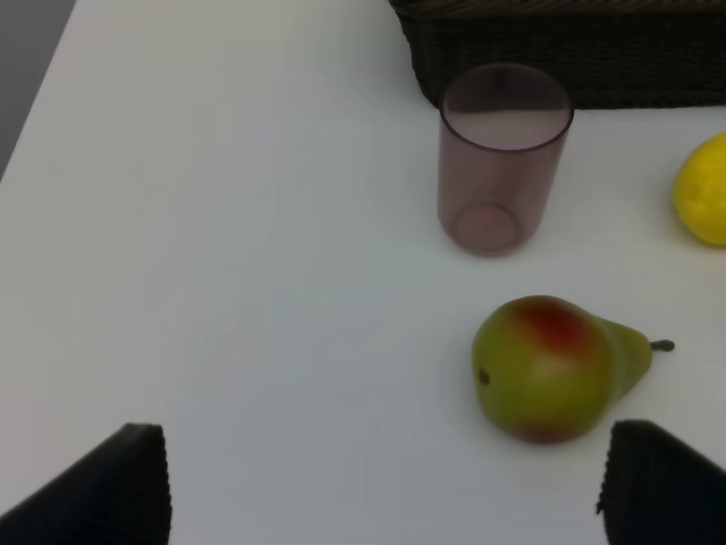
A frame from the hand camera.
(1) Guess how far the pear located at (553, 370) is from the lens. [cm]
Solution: About 27.5 centimeters.
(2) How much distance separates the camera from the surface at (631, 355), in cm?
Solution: About 30.4 centimeters.
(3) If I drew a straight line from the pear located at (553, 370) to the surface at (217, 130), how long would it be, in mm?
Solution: About 259 millimeters.
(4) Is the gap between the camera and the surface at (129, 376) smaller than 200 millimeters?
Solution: No.
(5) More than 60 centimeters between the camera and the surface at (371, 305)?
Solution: No.
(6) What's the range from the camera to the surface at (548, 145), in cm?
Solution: About 29.7 centimeters.
